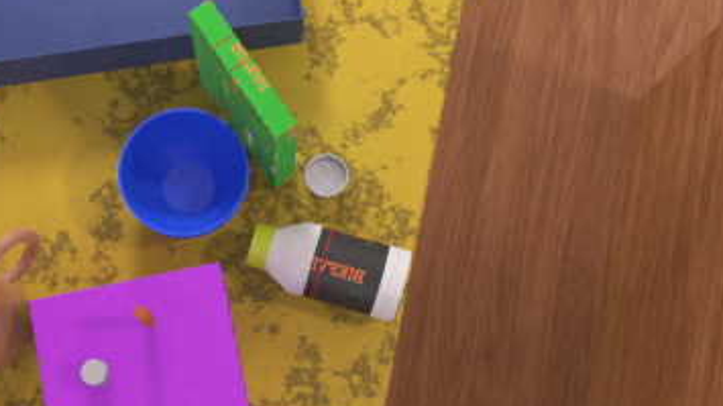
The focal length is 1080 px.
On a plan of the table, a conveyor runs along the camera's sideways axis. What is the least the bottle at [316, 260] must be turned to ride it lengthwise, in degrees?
15 deg.
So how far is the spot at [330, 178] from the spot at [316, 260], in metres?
0.082 metres.
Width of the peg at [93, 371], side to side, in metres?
0.015 metres.
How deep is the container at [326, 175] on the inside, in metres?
0.009 metres.
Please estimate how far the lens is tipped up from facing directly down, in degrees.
13 deg.
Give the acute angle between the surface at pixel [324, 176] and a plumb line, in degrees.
90 deg.
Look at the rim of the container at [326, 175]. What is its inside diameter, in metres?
0.028 metres.
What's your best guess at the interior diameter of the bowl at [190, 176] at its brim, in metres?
0.084 metres.
